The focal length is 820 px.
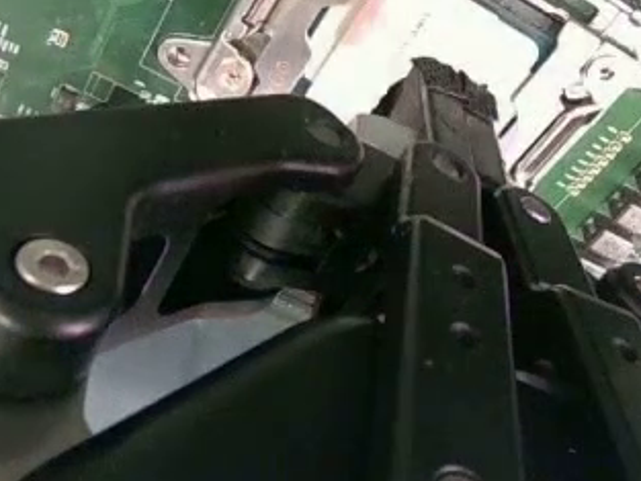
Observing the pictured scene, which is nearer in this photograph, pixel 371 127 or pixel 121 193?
pixel 121 193

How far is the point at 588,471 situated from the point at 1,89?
166 mm

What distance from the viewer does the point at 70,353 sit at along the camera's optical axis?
0.071m

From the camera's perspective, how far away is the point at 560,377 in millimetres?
93

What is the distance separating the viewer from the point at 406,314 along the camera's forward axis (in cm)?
8.3

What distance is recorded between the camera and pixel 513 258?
111 mm

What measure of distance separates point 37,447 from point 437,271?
0.043 m

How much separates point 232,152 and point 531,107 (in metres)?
0.102

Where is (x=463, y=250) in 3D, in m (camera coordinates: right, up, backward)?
(0.017, -0.001, -0.096)

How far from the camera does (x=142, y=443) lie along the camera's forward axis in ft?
0.219

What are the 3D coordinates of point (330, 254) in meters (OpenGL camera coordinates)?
(0.002, -0.002, -0.113)

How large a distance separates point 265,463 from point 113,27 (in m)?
0.138

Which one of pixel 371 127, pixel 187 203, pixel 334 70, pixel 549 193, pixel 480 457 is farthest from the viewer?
pixel 549 193

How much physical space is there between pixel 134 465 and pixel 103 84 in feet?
0.476

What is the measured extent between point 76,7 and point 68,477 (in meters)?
0.142

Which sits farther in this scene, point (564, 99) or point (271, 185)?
point (564, 99)

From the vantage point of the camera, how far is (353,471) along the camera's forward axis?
72 millimetres

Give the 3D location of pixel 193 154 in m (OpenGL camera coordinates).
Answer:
(-0.014, 0.010, -0.093)

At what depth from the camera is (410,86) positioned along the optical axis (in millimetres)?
144

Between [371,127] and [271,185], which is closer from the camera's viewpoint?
[271,185]

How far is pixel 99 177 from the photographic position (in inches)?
3.29

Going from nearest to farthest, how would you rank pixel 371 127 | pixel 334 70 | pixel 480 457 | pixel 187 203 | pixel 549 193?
pixel 480 457 → pixel 187 203 → pixel 371 127 → pixel 334 70 → pixel 549 193

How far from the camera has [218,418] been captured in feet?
0.234
